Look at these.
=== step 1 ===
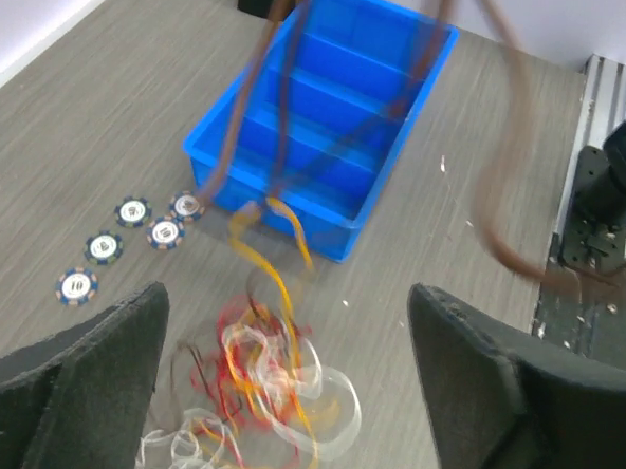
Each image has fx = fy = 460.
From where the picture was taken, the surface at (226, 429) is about 41.0 cm away.
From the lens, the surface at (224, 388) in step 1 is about 42.7 cm away.
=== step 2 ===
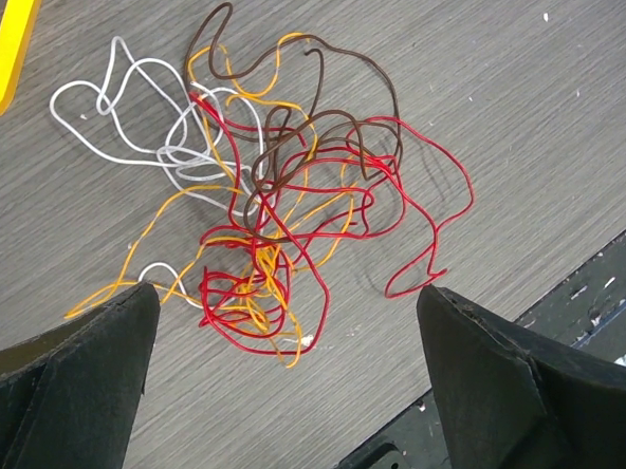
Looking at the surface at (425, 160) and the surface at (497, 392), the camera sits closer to the surface at (497, 392).
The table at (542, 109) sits 33.3 cm from the camera.
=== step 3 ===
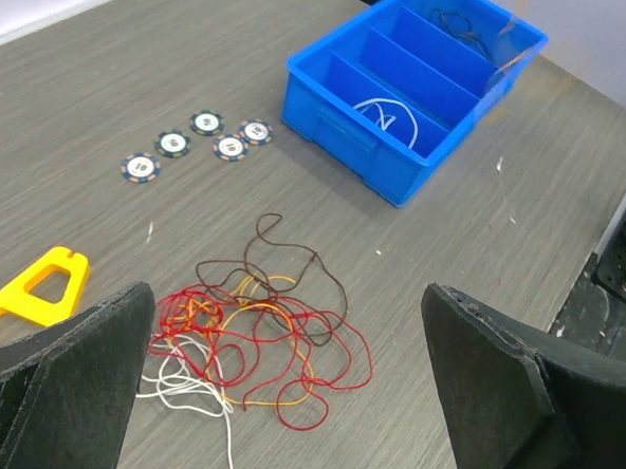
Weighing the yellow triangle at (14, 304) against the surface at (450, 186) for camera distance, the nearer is the yellow triangle at (14, 304).
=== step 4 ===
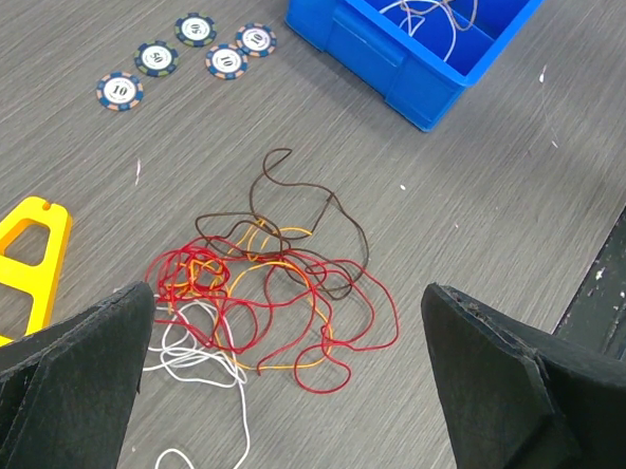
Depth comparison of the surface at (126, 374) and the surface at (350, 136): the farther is the surface at (350, 136).
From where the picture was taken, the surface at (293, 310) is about 38.0 cm away.
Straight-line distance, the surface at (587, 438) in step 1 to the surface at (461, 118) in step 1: 62.7 cm.
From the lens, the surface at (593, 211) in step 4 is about 47.1 cm away.
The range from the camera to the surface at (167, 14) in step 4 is 44.9 cm.
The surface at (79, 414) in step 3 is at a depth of 9.4 cm.
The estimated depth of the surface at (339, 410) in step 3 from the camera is 40.7 cm.
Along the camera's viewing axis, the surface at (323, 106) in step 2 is 27.8 cm out.
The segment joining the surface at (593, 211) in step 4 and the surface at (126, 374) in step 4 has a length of 49.1 cm.
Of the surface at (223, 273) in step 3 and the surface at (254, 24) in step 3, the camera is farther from the surface at (254, 24) in step 3.
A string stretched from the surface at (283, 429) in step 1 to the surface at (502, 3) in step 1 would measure 71.2 cm.
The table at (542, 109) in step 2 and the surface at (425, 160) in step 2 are 10.3 cm apart.
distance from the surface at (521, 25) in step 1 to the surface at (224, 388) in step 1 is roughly 71.8 cm
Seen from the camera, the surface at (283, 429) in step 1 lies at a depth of 41.5 cm.
